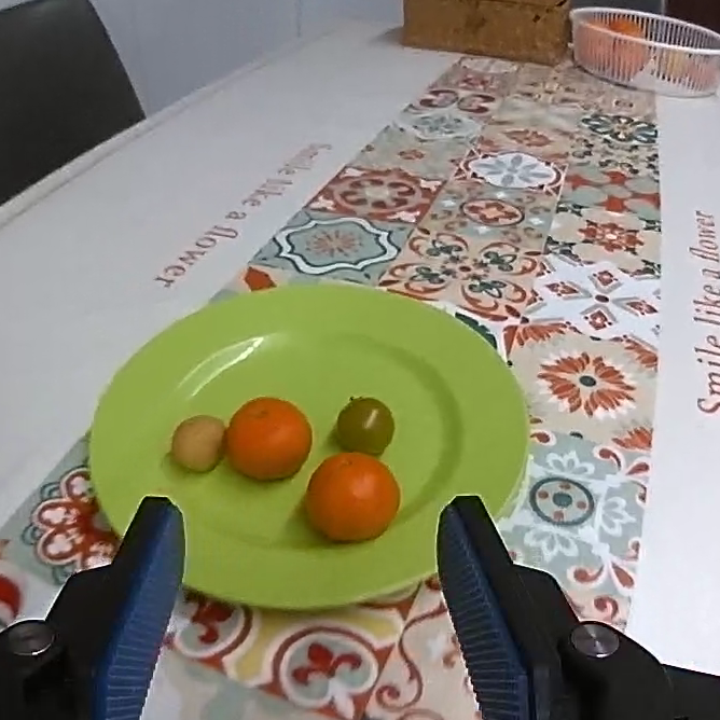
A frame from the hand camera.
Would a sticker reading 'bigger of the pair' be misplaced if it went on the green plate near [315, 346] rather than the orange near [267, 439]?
no

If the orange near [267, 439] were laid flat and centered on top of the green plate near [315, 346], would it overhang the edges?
no

